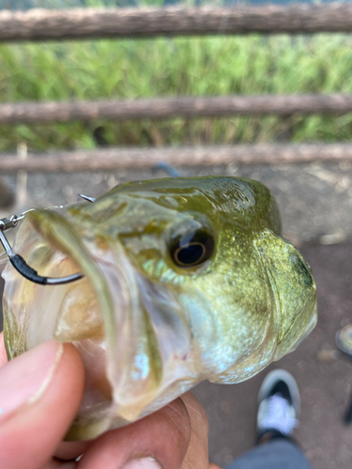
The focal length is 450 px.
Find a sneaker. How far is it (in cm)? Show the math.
Pixel: (278, 405)
Endpoints: (272, 437), (283, 370)
Size in the image = √((283 - 272)² + (437 - 370)²) = 68 px
True size ≈ 18.0 cm
Distance = focal length · true size / size in the image = 450 · 18.0 / 68 = 119.1 cm
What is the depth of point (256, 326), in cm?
47.7
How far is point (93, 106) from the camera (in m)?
1.273
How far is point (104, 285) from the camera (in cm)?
39.0
